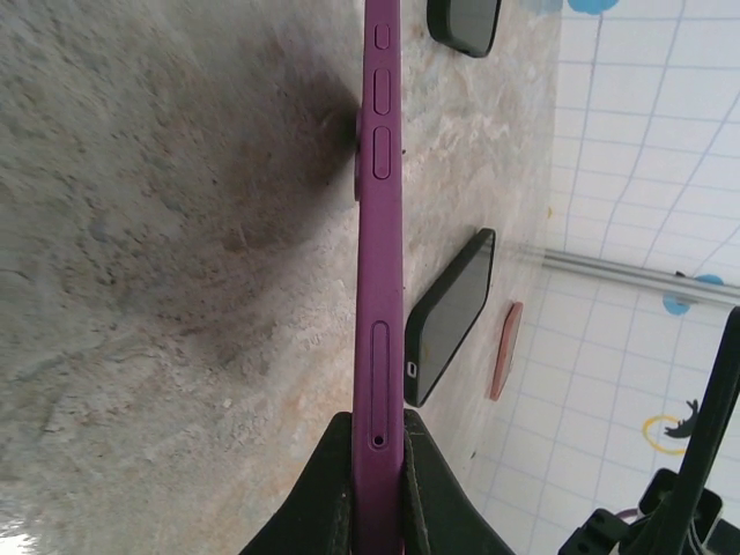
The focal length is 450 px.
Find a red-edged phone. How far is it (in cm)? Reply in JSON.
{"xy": [505, 347], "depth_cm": 64.2}
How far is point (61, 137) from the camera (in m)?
0.076
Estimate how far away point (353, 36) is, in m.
0.145
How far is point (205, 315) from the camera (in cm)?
11.6
